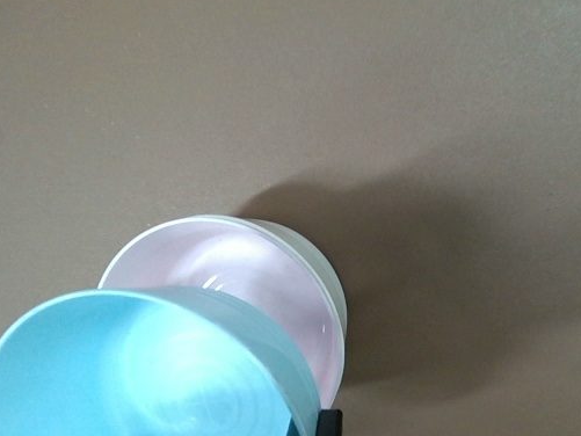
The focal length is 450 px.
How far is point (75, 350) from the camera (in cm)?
17.1
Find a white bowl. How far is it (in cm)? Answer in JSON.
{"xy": [331, 286], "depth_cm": 22.8}
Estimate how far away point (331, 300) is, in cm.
22.3
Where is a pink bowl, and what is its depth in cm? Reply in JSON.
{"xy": [223, 275], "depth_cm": 25.2}
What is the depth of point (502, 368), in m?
0.229
